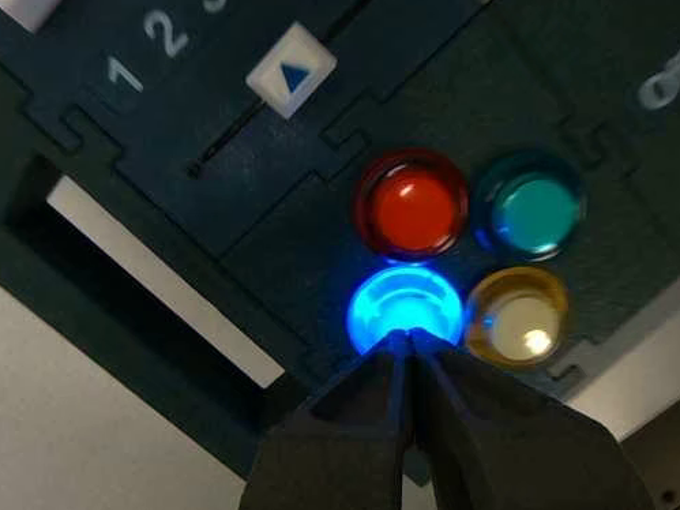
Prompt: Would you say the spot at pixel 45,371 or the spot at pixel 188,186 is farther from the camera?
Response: spot at pixel 45,371

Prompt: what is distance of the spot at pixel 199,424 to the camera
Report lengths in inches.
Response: 7.0

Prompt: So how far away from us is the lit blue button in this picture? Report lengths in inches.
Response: 6.4

